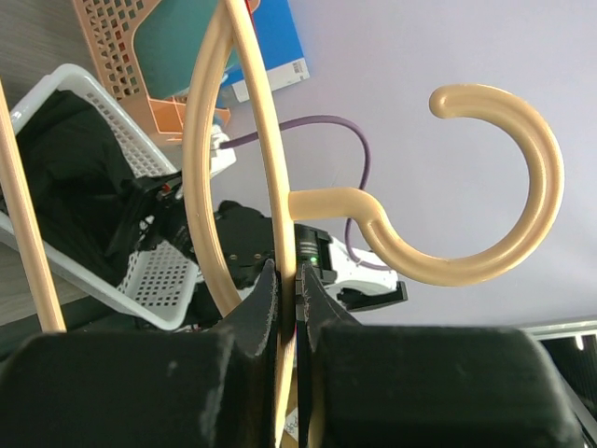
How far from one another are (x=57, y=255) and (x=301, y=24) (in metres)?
0.76

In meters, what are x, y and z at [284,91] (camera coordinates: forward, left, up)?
(0.918, 0.036, 0.339)

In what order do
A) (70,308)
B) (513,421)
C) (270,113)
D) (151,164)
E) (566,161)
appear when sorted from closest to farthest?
(513,421) < (270,113) < (70,308) < (151,164) < (566,161)

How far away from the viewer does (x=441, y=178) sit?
848 millimetres

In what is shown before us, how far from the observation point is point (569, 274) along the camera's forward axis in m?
0.80

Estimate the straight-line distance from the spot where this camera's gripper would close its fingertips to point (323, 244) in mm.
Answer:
285

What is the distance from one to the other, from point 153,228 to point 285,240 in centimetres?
29.3

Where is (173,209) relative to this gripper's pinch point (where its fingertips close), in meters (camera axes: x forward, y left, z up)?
(0.219, 0.123, 0.035)

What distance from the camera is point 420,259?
5.21 inches

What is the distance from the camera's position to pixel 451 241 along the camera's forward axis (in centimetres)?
86.0

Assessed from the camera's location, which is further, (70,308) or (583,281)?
(583,281)

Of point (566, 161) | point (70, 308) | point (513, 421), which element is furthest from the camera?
point (566, 161)

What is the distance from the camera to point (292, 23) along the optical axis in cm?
84.6

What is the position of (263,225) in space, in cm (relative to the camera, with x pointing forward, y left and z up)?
(33.6, 3.3, 0.1)

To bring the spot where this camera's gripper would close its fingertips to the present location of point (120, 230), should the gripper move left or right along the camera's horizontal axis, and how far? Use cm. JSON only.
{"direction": "left", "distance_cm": 17.7}

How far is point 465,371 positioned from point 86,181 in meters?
0.43

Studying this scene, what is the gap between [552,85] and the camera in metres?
0.76

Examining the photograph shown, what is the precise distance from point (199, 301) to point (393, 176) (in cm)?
52.6

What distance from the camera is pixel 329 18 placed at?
86.3 cm

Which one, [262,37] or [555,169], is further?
[262,37]

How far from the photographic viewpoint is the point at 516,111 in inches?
4.90

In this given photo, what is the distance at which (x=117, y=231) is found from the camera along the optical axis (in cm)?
37.4

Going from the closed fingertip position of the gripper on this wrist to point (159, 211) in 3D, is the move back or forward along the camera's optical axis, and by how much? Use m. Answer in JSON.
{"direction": "forward", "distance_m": 0.219}

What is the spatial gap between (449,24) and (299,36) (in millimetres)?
341

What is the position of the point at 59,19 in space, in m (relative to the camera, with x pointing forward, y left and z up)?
(0.616, 0.408, 0.351)

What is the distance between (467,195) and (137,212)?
2.397ft

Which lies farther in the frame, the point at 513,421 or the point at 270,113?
the point at 270,113
